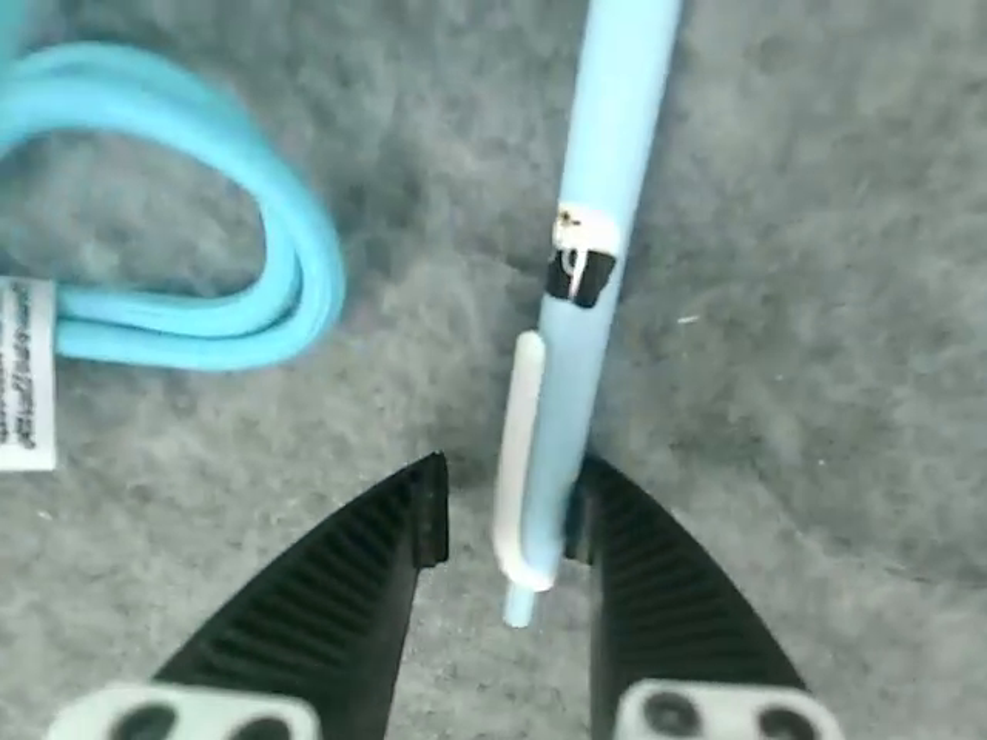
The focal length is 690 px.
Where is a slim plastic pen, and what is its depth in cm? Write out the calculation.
Position in the image: (617, 125)
Edges: (541, 301), (612, 316)
Span in the image = √((612 - 541)² + (316 - 301)²) = 73 px
Actual span ≈ 1.1 cm
Depth = focal length × actual span / span in the image = 690 × 1.1 / 73 = 10.4 cm
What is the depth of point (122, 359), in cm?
11.3
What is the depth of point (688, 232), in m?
0.108
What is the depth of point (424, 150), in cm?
10.3
